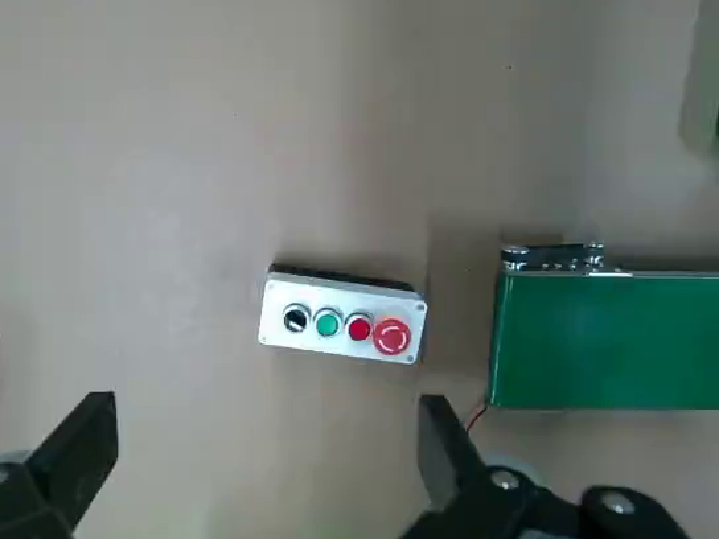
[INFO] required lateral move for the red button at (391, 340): Right.
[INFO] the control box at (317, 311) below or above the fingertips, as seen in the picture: Above.
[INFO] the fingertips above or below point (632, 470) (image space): Above.
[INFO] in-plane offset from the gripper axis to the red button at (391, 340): 4 in right / 4 in down.
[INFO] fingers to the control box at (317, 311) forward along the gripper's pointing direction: 15 in.
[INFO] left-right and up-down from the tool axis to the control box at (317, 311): 1 in right / 3 in down.
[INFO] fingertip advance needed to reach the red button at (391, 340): 14 in.
